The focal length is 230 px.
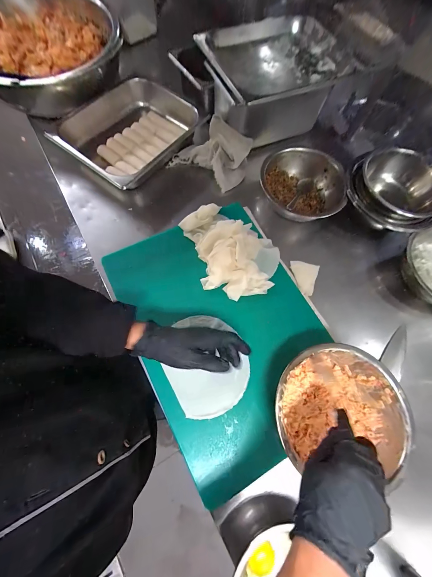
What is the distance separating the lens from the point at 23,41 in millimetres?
625

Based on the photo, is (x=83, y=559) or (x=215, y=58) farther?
(x=215, y=58)

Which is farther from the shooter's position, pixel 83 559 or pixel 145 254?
pixel 145 254

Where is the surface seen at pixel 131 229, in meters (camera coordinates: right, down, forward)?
(-0.203, -0.143, 0.561)

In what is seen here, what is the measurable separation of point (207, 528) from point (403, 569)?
921 mm

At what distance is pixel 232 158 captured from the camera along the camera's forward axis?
62.0cm

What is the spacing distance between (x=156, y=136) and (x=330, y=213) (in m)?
0.480

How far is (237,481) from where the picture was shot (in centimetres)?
38.1

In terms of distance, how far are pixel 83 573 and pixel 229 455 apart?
0.227 meters

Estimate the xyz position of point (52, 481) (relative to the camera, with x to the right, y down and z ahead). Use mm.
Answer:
(-167, 196, 238)

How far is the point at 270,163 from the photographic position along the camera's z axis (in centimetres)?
58.9

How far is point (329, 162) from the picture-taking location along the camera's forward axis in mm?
582

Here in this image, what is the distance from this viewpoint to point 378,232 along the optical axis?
22.59 inches

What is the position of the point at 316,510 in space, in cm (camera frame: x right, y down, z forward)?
(10.3, 22.6, 23.7)

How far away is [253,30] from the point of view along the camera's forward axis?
0.603 metres

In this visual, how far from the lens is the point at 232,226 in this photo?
0.490 m

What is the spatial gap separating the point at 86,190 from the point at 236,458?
0.674 m

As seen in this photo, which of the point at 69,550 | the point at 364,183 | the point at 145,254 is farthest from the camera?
the point at 364,183

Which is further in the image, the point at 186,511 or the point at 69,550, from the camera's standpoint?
the point at 186,511

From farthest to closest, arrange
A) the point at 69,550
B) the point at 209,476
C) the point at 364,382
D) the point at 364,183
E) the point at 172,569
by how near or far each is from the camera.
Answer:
the point at 172,569 → the point at 364,183 → the point at 364,382 → the point at 209,476 → the point at 69,550

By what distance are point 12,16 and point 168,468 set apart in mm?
1712

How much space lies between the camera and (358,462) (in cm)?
25.4

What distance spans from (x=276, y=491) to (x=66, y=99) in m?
1.033
